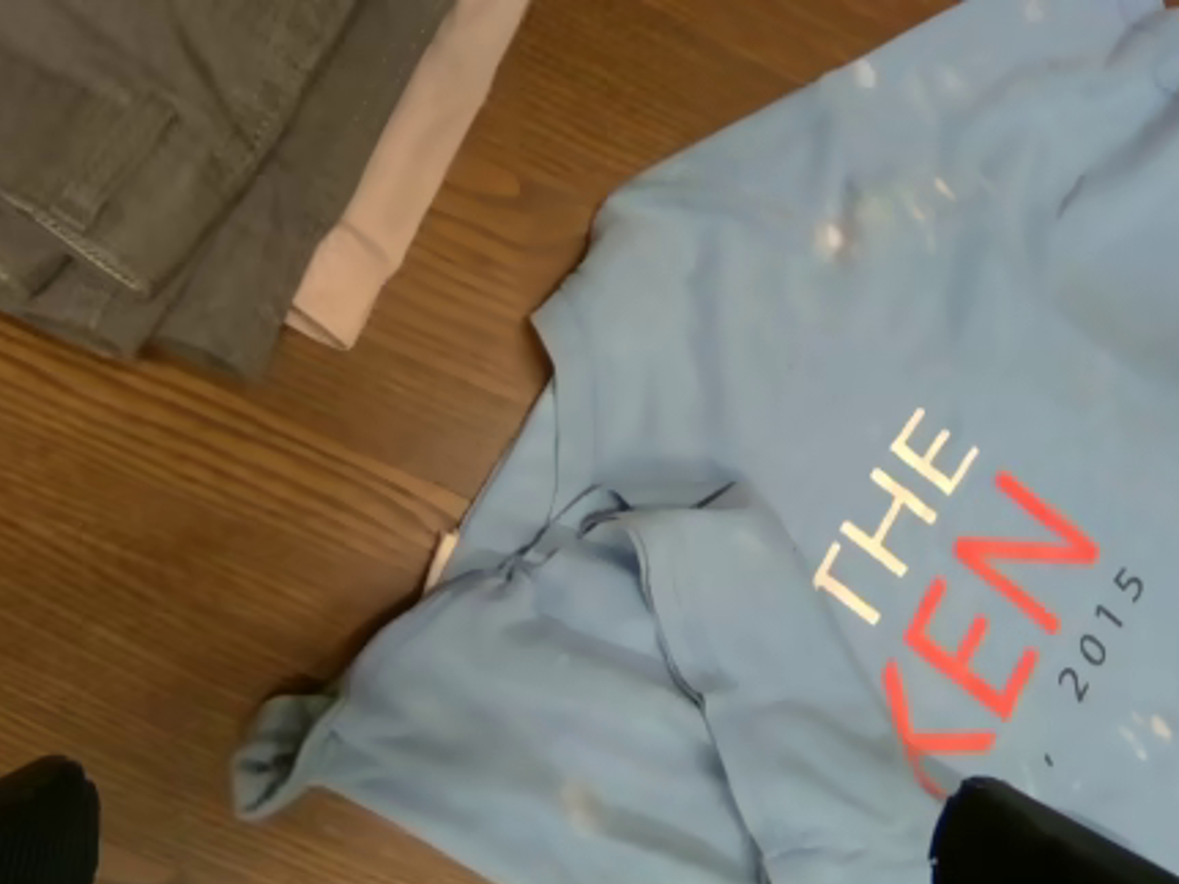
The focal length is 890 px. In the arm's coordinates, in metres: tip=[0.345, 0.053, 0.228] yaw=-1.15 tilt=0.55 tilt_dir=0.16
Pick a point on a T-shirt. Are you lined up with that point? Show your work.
T-shirt: pixel (912, 535)
Where the gripper would land: (420, 633)
Error right in the image ≈ 0.198 m
Error up in the image ≈ 0.038 m
Image right, in the arm's axes = (cos(yaw), sin(yaw)) = (cos(-1.15), sin(-1.15)) = (0.408, -0.913)
Image up, in the arm's axes = (-sin(yaw), cos(yaw)) = (0.913, 0.408)
Move = error right * image right + error up * image up = 0.198 * (0.408, -0.913) + 0.038 * (0.913, 0.408) = (0.115, -0.165) m
Target = tip + move = (0.345, 0.053) + (0.115, -0.165) = (0.460, -0.112) m
Distance to move = sqrt(0.115^2 + (-0.165)^2) = 0.201 m
Lined up (within 0.02 m)? 0.201 >= 0.02, so no
